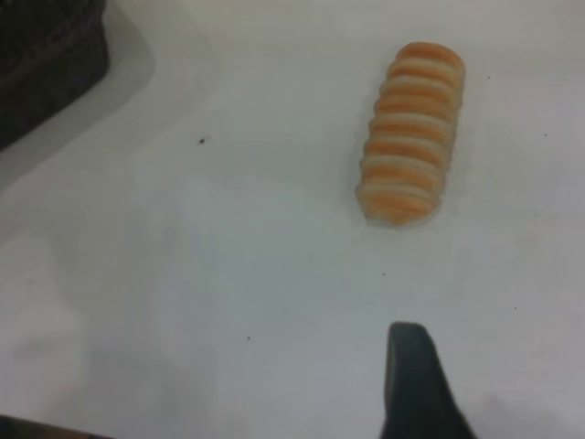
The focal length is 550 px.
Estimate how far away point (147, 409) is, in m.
0.41
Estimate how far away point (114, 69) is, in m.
0.51
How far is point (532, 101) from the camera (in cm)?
44.3
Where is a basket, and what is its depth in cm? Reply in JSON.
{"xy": [47, 65], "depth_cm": 44.4}
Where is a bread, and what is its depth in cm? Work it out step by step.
Location: (409, 133)
Endpoints: (389, 224), (434, 44)
Size in pixels = √((434 - 389)² + (224 - 44)²) = 186 px
Actual size ≈ 14.5 cm
Distance from the camera = focal length · actual size / size in pixels = 550 · 14.5 / 186 = 42.9 cm
